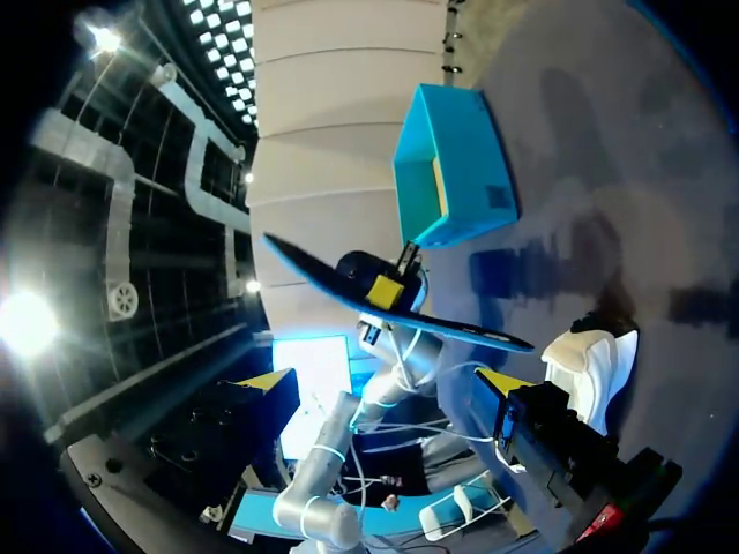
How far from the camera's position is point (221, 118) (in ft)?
10.52

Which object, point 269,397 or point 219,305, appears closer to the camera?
point 269,397

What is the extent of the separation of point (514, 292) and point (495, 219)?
14.5cm

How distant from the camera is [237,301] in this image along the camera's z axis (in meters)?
4.74

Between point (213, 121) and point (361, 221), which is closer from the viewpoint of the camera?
point (361, 221)

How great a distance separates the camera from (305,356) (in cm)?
183.1

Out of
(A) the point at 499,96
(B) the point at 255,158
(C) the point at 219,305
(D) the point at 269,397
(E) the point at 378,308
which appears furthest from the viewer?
(C) the point at 219,305

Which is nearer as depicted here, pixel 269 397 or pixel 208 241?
pixel 269 397

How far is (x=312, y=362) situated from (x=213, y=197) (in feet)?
13.20

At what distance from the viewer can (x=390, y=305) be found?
0.22 meters

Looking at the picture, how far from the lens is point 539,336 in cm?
34.8

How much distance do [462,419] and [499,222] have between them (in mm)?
649

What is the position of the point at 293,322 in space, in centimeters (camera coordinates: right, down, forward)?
(-80.1, 33.5, 198.6)

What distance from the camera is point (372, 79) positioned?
1.57 m

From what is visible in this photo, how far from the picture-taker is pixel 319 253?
1837 mm

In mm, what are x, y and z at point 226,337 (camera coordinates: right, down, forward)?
(-3283, 1106, 4151)

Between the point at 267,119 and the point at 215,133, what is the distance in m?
3.09

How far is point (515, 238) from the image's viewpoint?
396 millimetres

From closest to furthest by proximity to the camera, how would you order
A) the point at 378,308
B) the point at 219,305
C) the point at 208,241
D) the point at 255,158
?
the point at 378,308 → the point at 255,158 → the point at 208,241 → the point at 219,305

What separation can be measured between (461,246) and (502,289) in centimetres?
21.2

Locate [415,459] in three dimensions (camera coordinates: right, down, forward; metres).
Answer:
(0.180, 1.100, 1.223)

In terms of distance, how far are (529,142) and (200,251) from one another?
491.5 centimetres

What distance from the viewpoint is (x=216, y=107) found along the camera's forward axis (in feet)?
9.52
